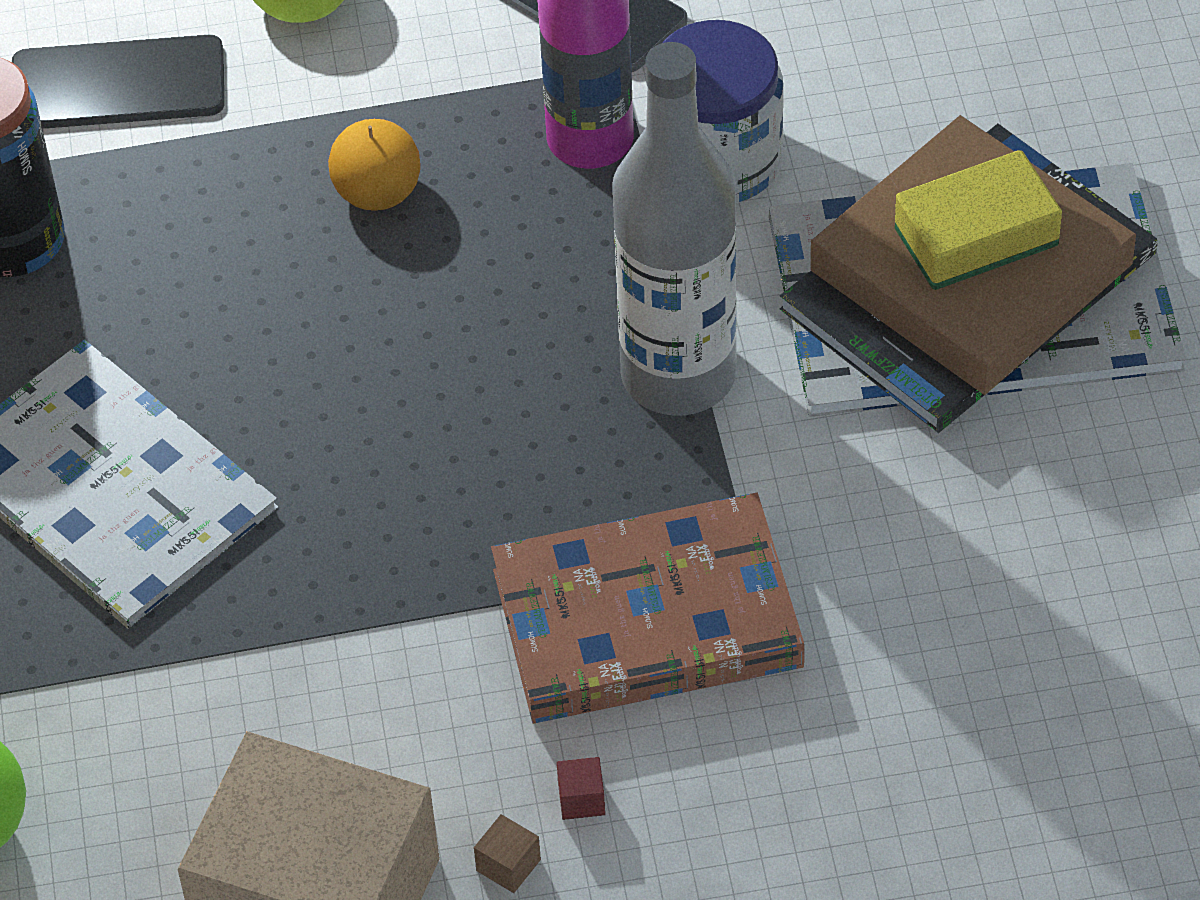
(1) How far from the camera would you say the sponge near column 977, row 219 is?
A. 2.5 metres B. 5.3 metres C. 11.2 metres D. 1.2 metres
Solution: A
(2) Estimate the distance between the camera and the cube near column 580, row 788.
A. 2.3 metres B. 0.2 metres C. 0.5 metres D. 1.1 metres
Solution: A
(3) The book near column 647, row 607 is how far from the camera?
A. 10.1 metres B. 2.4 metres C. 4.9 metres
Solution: B
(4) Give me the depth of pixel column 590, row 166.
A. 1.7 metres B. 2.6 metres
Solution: B
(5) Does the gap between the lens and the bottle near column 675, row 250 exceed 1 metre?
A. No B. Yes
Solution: B
